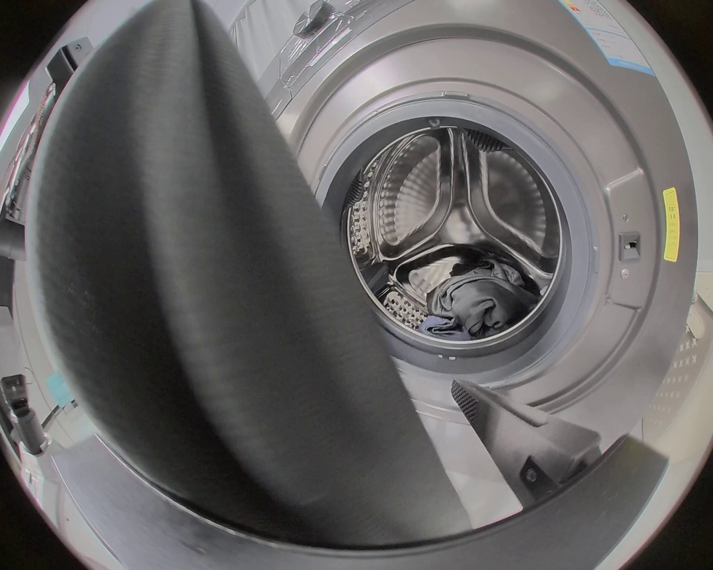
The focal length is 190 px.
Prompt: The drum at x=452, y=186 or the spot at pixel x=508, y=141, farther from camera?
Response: the drum at x=452, y=186

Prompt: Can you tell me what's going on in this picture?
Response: A wrist or gripper camera looks at an open front-loading machine with dark clothes in its drum, while a large piece of dark gray fabric fills much of the left side of the view.

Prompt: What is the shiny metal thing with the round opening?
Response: A front-loading washing machine.

